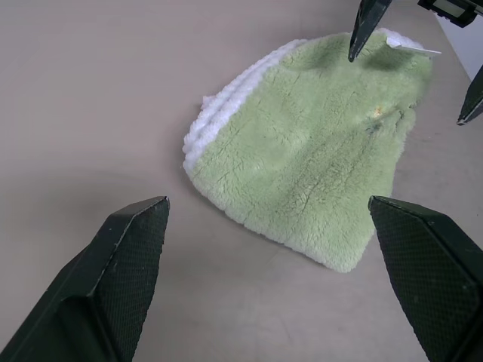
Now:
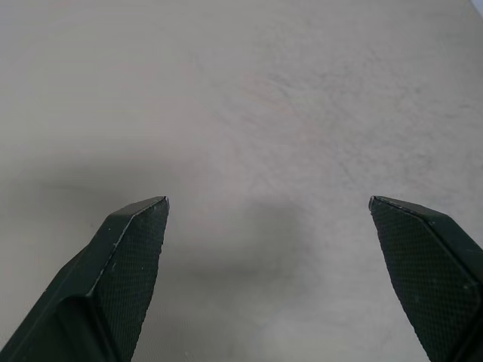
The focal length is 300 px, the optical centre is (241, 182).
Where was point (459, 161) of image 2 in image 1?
[441, 196]
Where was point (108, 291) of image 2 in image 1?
on the gripper
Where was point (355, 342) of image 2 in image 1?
out of view
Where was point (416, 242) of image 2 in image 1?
on the gripper
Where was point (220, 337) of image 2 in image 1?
out of view
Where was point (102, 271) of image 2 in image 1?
on the gripper
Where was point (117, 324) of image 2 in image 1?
on the gripper
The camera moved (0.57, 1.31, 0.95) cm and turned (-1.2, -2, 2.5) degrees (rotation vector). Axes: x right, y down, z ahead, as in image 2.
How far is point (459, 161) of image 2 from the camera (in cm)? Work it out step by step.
Match in image 1: (441, 196)
Lens distortion: small
With the camera's turn undone = (441, 196) rotated by (1.2, 2, -2.5) degrees = (457, 181)
Parallax in y = 181 - 161 = 20 px
Pixels from centre = 181 - 182 = -1 px
Depth = (focal length × move down - pixels from centre × move ahead) / parallax = (300 × 1.31 - (-1) × 0.95) / 20 = (393 - (-0.95)) / 20 = 393.95 / 20 = 19.7 cm
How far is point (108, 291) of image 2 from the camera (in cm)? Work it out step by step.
Match in image 1: it moves with the camera, so can't triangulate
Depth ≈ 6.1 cm
